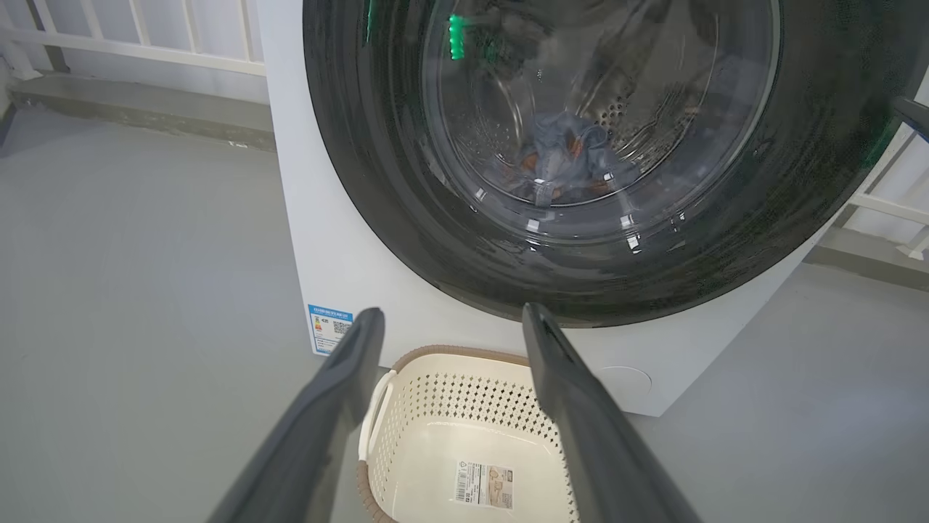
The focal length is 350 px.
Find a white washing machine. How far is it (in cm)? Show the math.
Location: (443, 95)
Opposite edges: (287, 207), (839, 207)
Size in the image = 839 - 287 = 552 px
True size ≈ 53.2 cm
Distance = focal length * true size / size in the image = 350 * 53.2 / 552 = 33.7 cm
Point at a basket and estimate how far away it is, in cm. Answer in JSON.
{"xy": [462, 463], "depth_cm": 48.1}
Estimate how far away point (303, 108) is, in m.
0.334
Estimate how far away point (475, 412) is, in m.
0.526
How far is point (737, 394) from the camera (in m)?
0.645
